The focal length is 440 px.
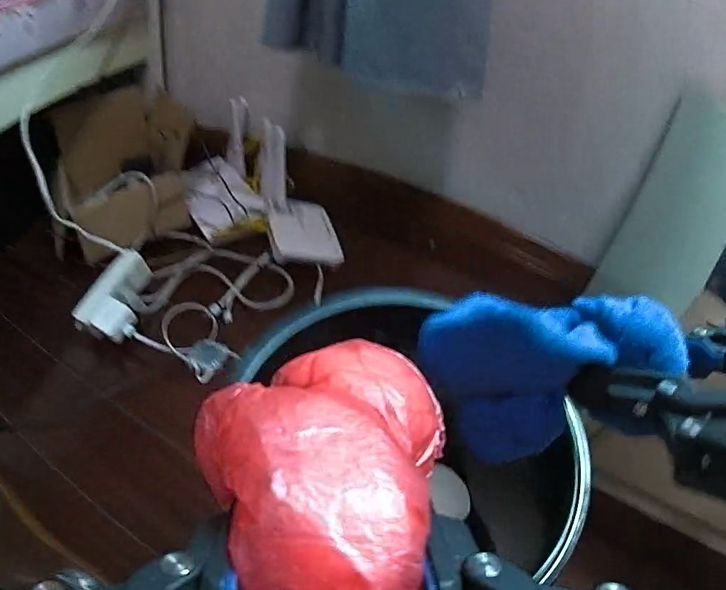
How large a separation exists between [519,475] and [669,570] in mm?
401

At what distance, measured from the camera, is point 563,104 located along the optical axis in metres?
0.569

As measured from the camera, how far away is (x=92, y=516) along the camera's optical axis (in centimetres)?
37.6

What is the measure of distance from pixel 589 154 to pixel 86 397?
805 millimetres

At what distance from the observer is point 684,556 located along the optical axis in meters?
0.426

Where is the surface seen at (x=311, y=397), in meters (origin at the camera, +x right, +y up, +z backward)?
(-0.012, -0.025, -0.102)

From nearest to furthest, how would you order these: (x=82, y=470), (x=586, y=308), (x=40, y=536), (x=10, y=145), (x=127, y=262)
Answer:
(x=586, y=308) < (x=40, y=536) < (x=82, y=470) < (x=127, y=262) < (x=10, y=145)

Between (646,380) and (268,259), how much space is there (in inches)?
24.14

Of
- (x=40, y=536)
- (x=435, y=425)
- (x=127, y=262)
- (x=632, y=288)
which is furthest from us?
(x=127, y=262)

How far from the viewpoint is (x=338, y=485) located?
8.2cm

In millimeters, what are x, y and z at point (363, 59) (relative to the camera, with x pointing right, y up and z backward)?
(5, 289, -479)

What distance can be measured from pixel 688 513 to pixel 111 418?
0.794 metres

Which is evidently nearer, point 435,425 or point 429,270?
point 435,425

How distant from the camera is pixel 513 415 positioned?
15.5 centimetres

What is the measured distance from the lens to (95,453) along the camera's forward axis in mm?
430

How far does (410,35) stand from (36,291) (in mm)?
681

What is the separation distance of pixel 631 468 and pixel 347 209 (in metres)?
0.641

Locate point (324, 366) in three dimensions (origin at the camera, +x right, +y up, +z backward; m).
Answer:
(-0.011, -0.020, -0.122)

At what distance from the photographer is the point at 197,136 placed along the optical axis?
2.940 ft

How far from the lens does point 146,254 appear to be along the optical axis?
66.4 cm

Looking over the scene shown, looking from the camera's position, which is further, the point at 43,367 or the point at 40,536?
the point at 43,367

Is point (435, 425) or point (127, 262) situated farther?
point (127, 262)

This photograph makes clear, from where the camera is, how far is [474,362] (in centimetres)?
15.7
